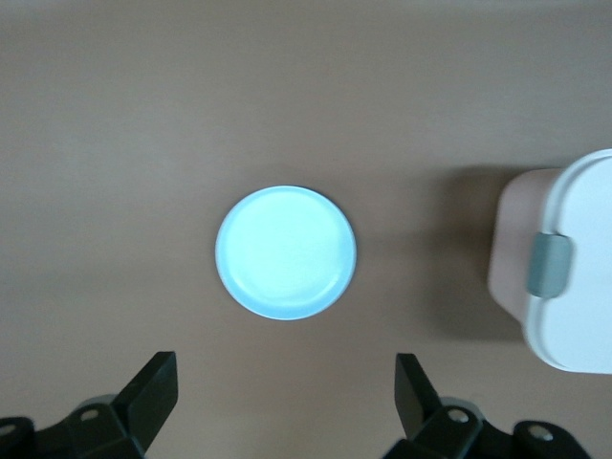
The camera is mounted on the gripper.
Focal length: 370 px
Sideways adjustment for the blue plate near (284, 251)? Something like 2.4 centimeters left.
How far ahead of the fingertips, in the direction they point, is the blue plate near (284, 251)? The blue plate near (284, 251) is 34.9 centimeters ahead.
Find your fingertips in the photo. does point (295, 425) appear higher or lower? In the photo, point (295, 425) appears lower than the fingertips.
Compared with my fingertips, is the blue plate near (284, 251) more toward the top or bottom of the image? The blue plate near (284, 251) is closer to the top edge than the fingertips.
